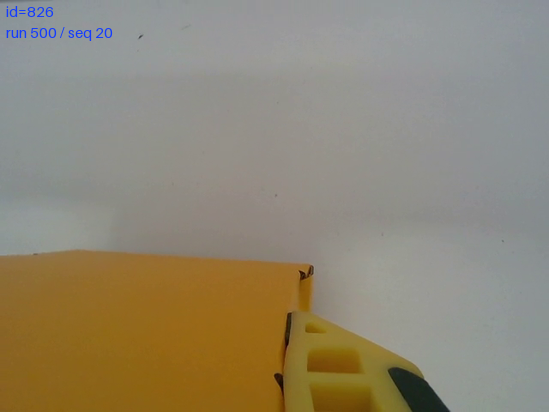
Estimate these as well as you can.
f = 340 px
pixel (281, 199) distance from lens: 9.4 inches.
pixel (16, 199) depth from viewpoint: 10.5 inches.
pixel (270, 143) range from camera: 10.0 inches.
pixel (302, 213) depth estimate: 9.2 inches.
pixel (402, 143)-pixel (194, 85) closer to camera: Pixel (402, 143).
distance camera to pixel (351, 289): 8.4 inches.
